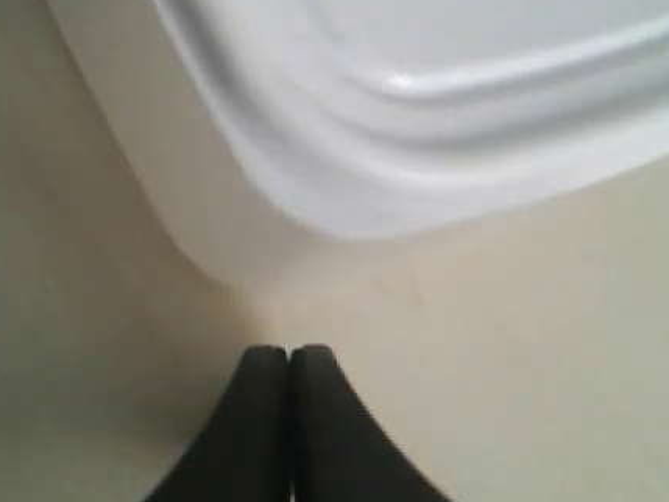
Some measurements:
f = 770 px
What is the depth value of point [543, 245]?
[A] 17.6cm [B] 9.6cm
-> A
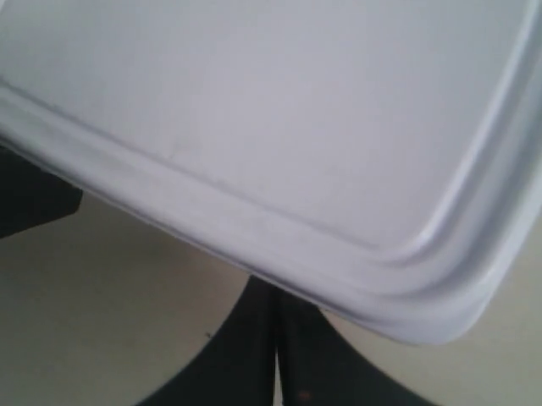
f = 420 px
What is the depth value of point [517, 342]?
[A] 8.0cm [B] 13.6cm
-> B
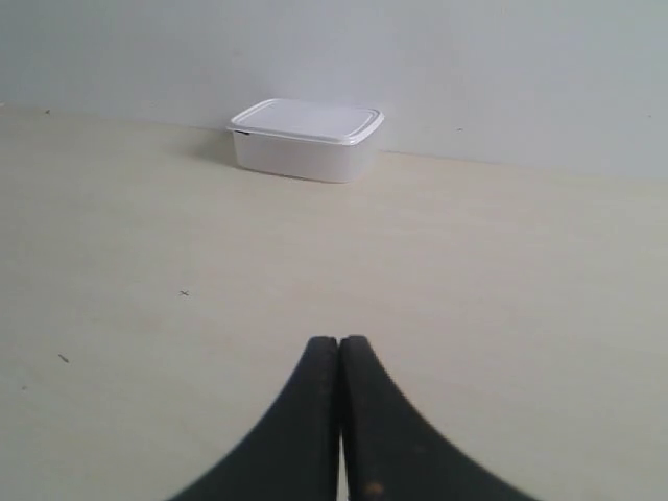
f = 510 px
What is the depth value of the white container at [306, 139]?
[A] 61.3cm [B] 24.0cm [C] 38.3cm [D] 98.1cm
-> A
